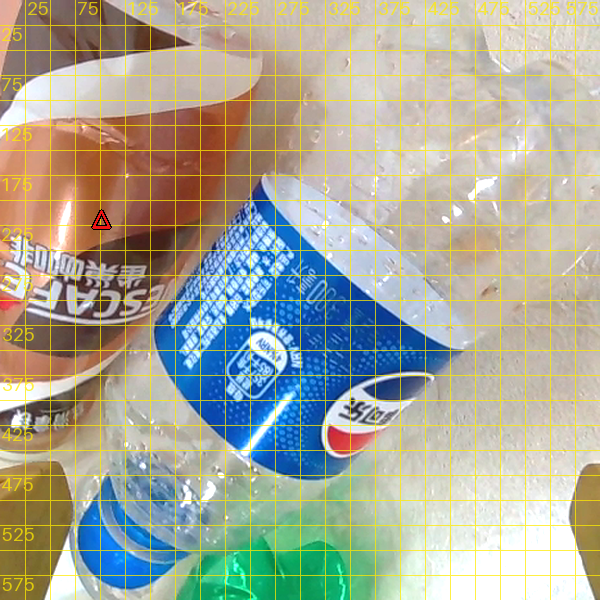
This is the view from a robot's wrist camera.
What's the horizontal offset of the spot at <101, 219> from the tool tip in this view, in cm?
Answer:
4.9 left
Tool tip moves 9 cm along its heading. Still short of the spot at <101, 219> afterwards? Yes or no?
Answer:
No
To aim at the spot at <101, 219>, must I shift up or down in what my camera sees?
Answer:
up
